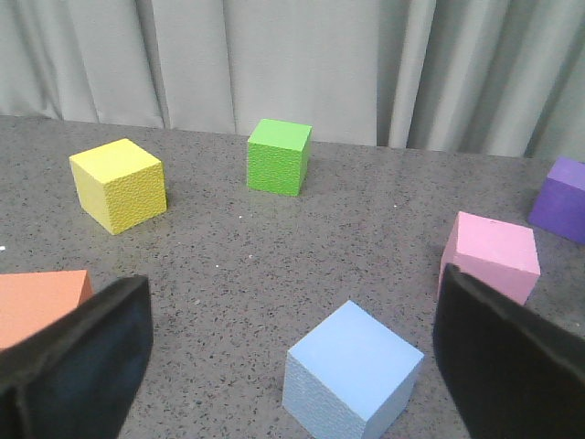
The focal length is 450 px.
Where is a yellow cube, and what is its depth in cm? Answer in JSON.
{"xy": [119, 177], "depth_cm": 40.6}
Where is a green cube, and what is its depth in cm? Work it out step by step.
Location: (279, 145)
Opposite edges: (271, 191), (283, 122)
Apparent size = sqrt((283 - 271)**2 + (191 - 122)**2) = 70 px
Physical size ~ 8.1 cm
Depth = focal length * physical size / apparent size = 450 * 8.1 / 70 = 52.1 cm
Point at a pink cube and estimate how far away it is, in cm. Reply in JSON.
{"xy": [492, 251], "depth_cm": 36.1}
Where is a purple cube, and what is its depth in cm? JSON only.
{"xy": [558, 212], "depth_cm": 47.3}
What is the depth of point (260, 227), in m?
0.46
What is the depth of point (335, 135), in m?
0.62
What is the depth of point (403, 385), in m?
0.27
